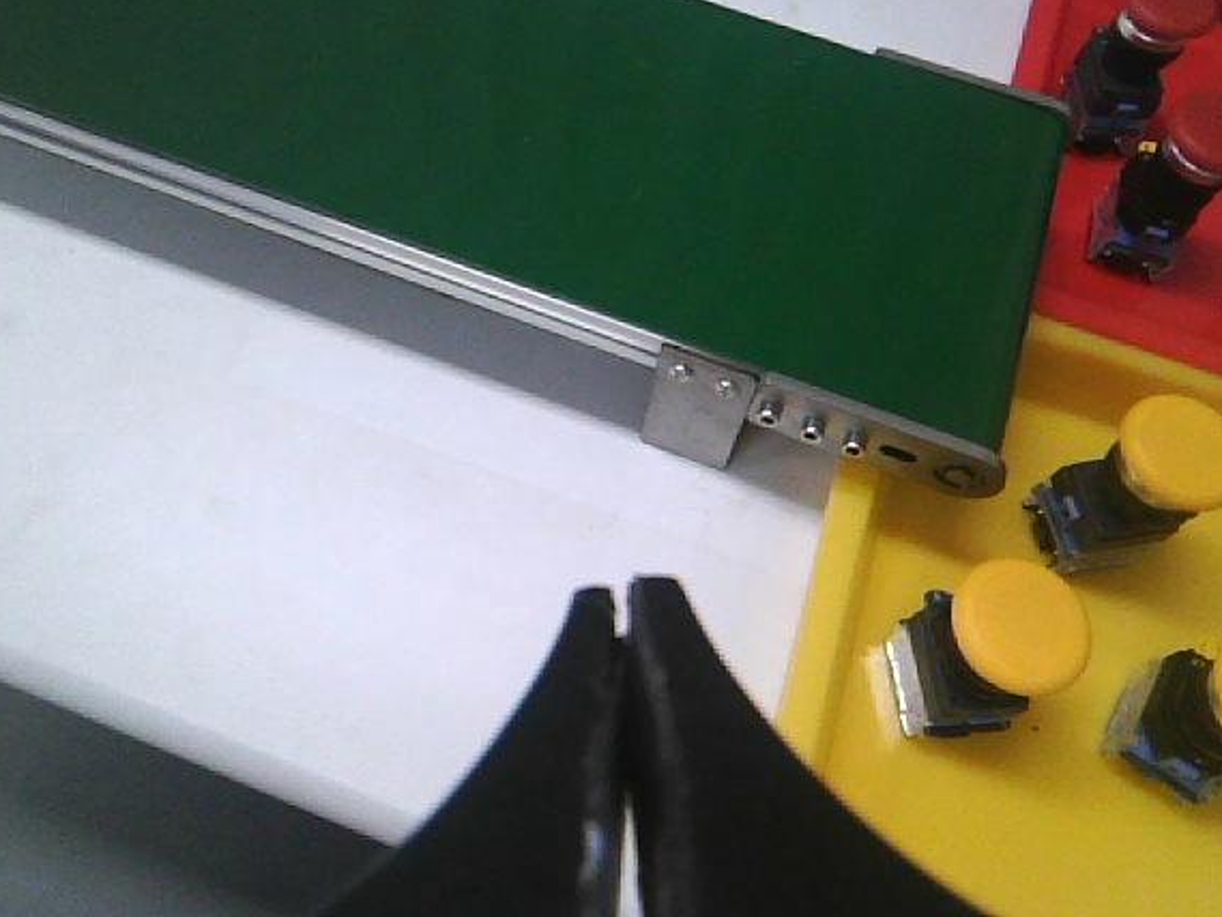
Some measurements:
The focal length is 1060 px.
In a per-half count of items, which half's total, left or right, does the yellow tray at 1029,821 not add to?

left

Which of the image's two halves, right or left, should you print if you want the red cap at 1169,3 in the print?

right

